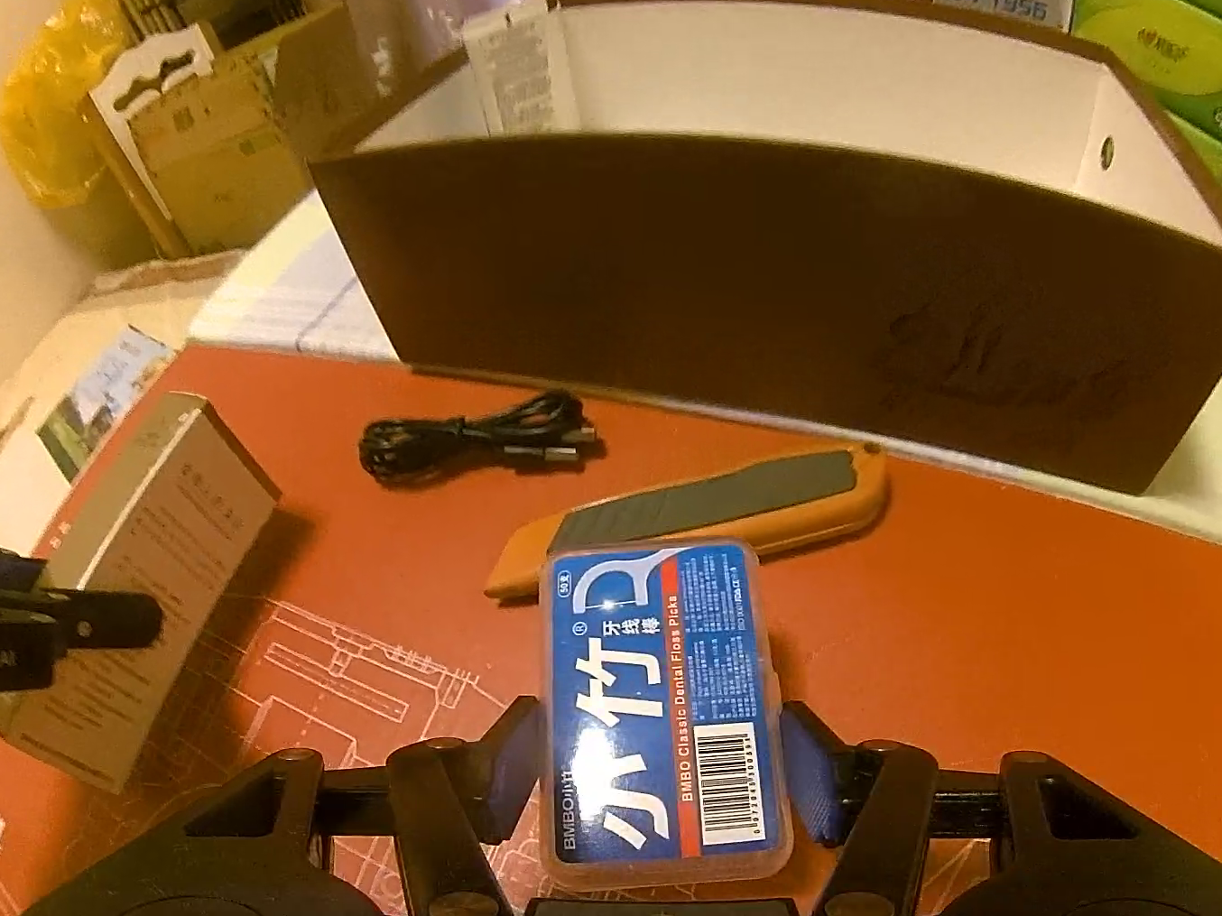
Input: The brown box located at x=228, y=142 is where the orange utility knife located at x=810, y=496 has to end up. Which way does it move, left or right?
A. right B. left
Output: B
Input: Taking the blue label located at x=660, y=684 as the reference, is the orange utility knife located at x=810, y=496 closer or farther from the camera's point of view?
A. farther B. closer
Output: A
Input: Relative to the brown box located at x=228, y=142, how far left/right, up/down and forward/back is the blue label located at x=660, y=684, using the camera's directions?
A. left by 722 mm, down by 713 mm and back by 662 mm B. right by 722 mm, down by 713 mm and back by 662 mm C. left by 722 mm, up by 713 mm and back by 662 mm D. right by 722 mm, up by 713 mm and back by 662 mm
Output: B
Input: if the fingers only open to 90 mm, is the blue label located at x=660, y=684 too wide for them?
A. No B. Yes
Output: A
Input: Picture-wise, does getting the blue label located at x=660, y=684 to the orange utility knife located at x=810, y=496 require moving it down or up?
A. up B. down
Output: A
